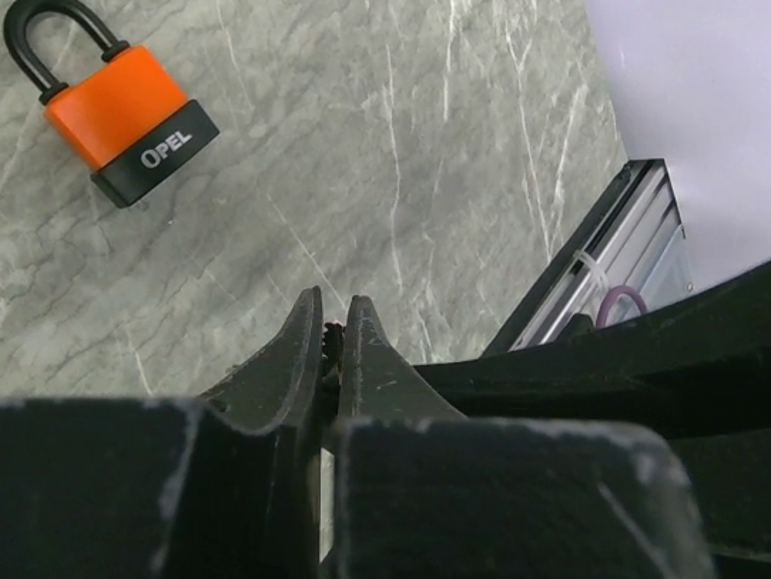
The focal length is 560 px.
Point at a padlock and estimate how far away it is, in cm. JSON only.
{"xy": [128, 119], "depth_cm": 19.2}
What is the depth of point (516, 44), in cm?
37.0
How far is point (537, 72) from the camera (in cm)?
38.7
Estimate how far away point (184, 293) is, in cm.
22.8
